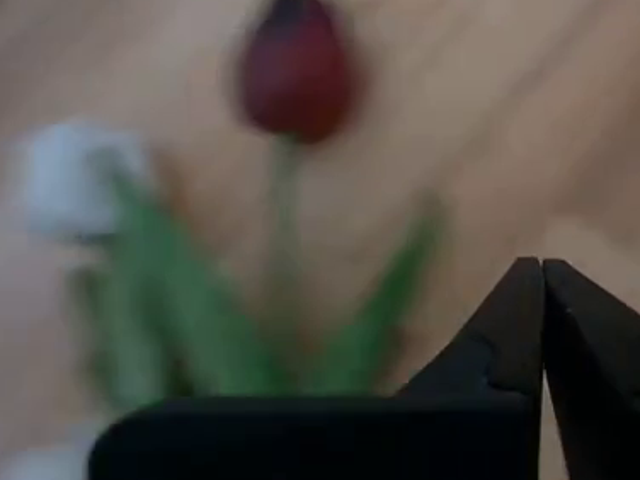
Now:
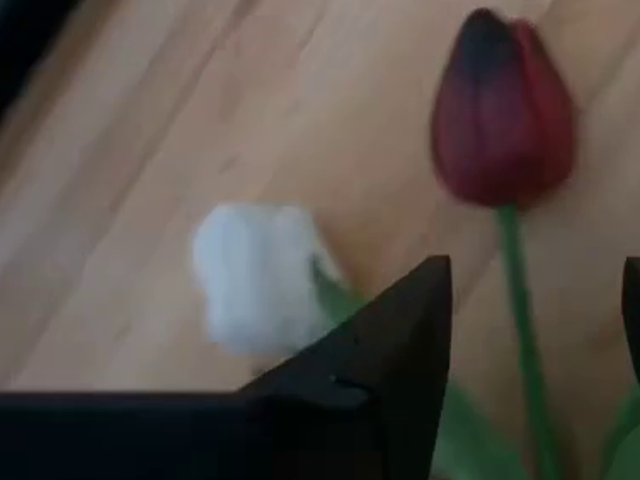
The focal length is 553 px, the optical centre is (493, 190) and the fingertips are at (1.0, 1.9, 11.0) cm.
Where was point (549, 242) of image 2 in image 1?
[328, 175]
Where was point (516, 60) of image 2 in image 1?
[296, 23]
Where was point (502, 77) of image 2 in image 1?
[281, 34]
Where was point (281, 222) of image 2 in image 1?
[104, 139]
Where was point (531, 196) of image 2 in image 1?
[315, 137]
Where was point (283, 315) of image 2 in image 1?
[91, 210]
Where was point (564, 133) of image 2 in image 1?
[334, 86]
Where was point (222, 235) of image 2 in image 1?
[50, 145]
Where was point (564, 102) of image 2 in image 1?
[343, 57]
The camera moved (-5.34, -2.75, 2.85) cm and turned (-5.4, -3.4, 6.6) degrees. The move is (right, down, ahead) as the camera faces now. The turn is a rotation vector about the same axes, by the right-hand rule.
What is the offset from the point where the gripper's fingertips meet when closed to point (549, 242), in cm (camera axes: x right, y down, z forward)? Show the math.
Same point in image 1: (328, 175)
Lens distortion: small
With the camera's turn undone = (328, 175) rotated by (5.4, 3.4, -6.6) degrees = (359, 140)
Shift in x = 359 - 549 = -190 px
Pixels from centre = 359 - 493 = -134 px
Depth = (focal length * move right - pixels from centre * move ahead) / shift = (553 * (-5.34) - (-134) * 2.85) / (-190) = (-2953.02 - (-381.9)) / (-190) = -2571.12 / (-190) = 13.5 cm
Right of the camera = (x - centre x) * depth / focal length = (549 - 493) * 13.5 / 553 = 1.4 cm
Down from the camera = (y - centre y) * depth / focal length = (242 - 190) * 13.5 / 553 = 1.3 cm
From the fingertips = (right, down, depth) - fingertips = (1.4, 1.3, 13.5) - (1.0, 1.9, 11.0) = (0.4, -0.6, 2.5) cm
Between the fingers? no
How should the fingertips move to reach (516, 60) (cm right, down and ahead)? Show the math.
Same point in image 1: (296, 23)
Lens distortion: small
With the camera's turn undone = (296, 23) rotated by (5.4, 3.4, -6.6) degrees = (306, -9)
Shift in x = 306 - 516 = -210 px
Pixels from centre = 306 - 493 = -187 px
Depth = (focal length * move right - pixels from centre * move ahead) / shift = (553 * (-5.34) - (-187) * 2.85) / (-210) = (-2953.02 - (-532.95)) / (-210) = -2420.07 / (-210) = 11.5 cm
Right of the camera = (x - centre x) * depth / focal length = (516 - 493) * 11.5 / 553 = 0.5 cm
Down from the camera = (y - centre y) * depth / focal length = (60 - 190) * 11.5 / 553 = -2.7 cm
From the fingertips = (right, down, depth) - fingertips = (0.5, -2.7, 11.5) - (1.0, 1.9, 11.0) = (-0.5, -4.6, 0.5) cm
Between the fingers? no
